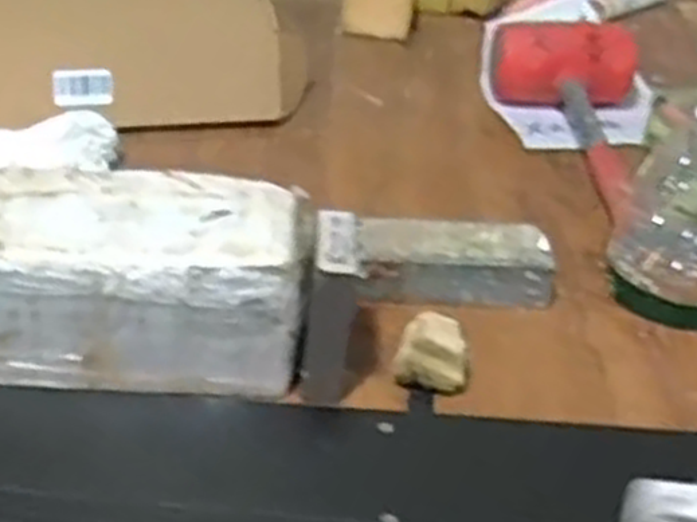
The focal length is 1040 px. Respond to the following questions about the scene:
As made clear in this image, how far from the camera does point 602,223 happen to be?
85.9cm

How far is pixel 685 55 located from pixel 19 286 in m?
0.843

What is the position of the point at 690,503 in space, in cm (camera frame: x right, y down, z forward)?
(12.0, 8.6, 38.4)

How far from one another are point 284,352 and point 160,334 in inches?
2.97

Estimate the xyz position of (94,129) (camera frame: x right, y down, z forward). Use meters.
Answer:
(-0.216, -0.111, 0.862)

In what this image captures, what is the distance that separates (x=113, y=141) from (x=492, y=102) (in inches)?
15.03

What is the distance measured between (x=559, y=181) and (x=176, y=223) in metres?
0.410

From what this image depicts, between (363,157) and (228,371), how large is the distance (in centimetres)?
34.5

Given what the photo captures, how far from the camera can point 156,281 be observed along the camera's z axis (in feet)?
1.973

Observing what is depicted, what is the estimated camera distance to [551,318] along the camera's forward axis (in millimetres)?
757

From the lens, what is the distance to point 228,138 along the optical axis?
0.961 metres

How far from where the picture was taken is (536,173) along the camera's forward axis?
3.065 ft

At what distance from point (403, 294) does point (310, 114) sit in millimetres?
297

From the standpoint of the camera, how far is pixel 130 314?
1.996 feet

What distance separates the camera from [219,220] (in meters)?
0.628

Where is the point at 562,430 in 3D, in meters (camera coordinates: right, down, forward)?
(0.117, 0.094, 0.595)

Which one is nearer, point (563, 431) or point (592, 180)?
point (563, 431)

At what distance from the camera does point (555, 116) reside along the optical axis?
1013 mm

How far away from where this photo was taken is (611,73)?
1031mm
